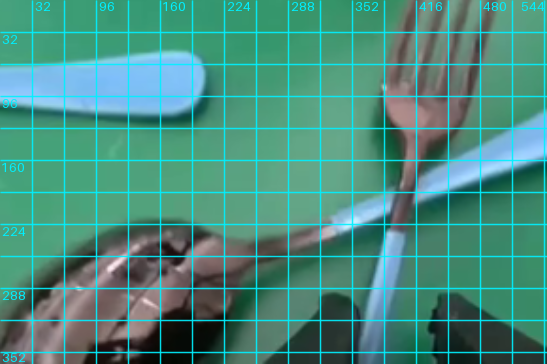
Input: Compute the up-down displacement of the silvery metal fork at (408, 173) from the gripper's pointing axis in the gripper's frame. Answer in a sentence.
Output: That's 2.5 centimeters up, gripper frame.
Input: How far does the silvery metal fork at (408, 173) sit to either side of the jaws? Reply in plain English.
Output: Roughly 0.5 centimeters to the right for the silvery metal fork at (408, 173).
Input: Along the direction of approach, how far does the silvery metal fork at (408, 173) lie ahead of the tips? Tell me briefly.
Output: Still 2.1 centimeters.
